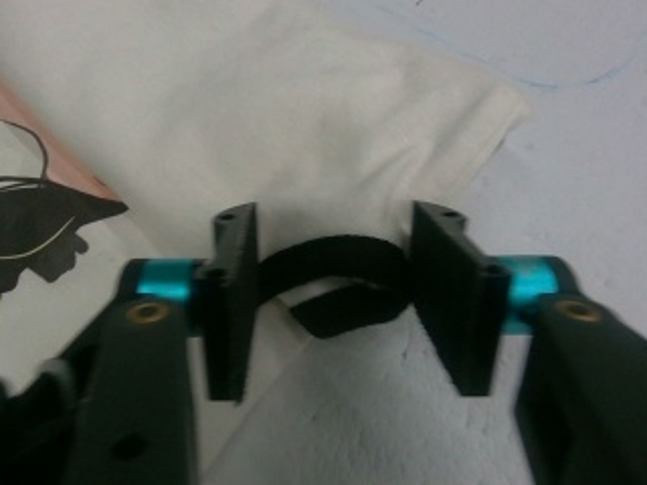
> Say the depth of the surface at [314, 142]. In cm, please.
11.9
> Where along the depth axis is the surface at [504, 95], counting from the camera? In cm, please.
12.7
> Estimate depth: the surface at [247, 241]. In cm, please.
9.1
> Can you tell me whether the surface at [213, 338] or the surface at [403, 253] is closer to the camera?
surface at [213, 338]
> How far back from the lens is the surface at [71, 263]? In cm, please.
11.6
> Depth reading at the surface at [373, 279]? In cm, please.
9.6
